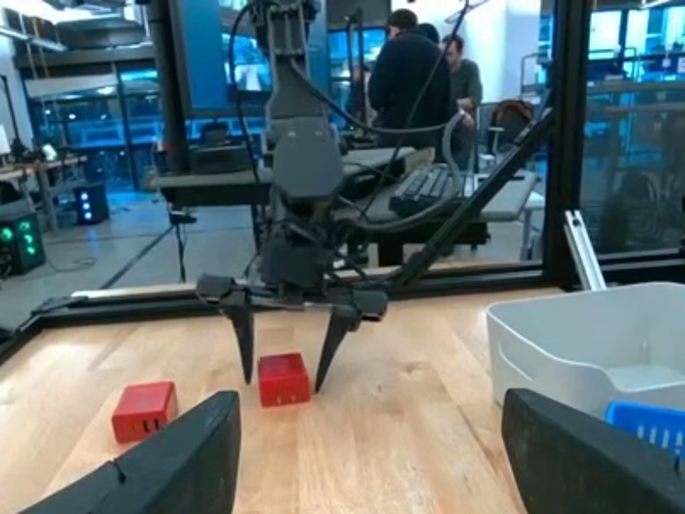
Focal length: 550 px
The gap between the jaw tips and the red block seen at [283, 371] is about 0.411 meters.
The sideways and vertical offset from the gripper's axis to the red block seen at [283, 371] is 0.045 meters to the left and 0.173 meters down.
